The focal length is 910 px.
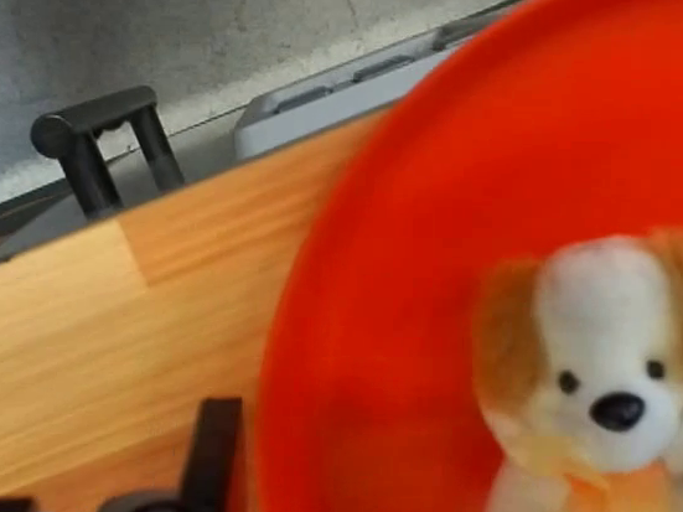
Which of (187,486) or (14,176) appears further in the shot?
(14,176)

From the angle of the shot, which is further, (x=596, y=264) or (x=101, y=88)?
(x=101, y=88)

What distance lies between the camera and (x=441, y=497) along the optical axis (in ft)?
0.61

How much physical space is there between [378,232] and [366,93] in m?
0.12

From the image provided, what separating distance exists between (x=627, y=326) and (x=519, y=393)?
23 mm

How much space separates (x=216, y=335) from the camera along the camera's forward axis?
185 mm

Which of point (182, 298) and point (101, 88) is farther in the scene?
point (101, 88)

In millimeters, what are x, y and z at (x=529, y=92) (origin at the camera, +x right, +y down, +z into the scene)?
(33, -29, 165)

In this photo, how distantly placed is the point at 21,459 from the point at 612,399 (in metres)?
0.12

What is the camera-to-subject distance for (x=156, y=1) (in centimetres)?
70.7

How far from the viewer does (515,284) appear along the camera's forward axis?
17.0 centimetres

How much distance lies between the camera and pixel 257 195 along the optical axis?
0.591 feet

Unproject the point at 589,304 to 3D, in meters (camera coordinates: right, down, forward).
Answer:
(0.043, 0.009, 0.159)

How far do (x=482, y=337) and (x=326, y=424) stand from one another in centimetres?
3.6

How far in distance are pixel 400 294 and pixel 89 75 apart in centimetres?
59.7

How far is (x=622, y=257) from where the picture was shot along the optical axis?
6.34 inches

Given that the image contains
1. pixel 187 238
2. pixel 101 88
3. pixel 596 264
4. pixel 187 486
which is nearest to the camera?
pixel 187 486

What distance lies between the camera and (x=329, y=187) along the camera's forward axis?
0.18 meters

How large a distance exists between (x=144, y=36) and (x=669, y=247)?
0.61m

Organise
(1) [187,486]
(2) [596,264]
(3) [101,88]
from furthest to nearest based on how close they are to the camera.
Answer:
(3) [101,88]
(2) [596,264]
(1) [187,486]

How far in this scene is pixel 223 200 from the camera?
0.18m

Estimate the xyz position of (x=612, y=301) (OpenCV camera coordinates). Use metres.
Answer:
(0.047, 0.008, 0.158)

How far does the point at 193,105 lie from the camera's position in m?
0.72
